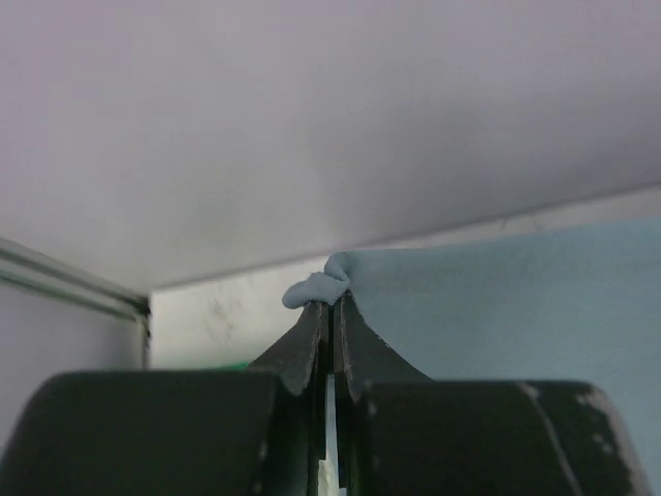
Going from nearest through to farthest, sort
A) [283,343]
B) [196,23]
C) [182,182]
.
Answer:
[283,343]
[196,23]
[182,182]

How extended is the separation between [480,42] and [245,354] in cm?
37.7

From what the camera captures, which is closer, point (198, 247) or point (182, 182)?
point (182, 182)

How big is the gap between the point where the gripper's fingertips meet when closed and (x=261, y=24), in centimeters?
14.4

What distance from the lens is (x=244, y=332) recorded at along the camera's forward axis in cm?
46.6

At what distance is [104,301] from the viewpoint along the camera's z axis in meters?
0.48

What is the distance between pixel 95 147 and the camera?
0.26 meters

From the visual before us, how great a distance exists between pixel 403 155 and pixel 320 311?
0.777 ft

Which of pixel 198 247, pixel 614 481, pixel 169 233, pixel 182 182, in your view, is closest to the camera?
pixel 614 481

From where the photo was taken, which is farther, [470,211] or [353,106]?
[470,211]

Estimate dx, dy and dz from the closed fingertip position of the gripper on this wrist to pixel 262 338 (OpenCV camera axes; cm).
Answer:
(-8.2, 8.2, 31.0)

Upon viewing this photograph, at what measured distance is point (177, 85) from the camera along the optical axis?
226 millimetres

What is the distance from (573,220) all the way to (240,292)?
1.279ft

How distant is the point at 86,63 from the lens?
0.20 metres

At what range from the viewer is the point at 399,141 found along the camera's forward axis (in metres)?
0.31

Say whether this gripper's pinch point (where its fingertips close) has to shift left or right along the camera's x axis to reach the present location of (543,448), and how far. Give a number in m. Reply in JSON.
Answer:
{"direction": "right", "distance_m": 0.017}

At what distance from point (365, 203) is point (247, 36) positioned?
0.711 feet

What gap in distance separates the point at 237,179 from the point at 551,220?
13.56 inches

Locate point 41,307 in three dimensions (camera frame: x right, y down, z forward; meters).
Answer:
(-0.297, 0.058, 0.403)

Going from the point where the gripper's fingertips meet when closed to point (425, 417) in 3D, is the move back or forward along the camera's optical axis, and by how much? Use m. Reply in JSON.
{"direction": "back", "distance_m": 0.117}

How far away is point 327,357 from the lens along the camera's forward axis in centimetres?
9.1

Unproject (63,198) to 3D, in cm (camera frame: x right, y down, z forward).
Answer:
(-21.2, -3.9, 31.1)

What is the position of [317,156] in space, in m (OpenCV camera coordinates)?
(-0.014, -0.072, 0.313)

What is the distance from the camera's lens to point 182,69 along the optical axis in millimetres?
217

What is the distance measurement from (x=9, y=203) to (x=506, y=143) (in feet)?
1.30

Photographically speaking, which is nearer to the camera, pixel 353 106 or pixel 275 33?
pixel 275 33

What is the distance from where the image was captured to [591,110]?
309 mm
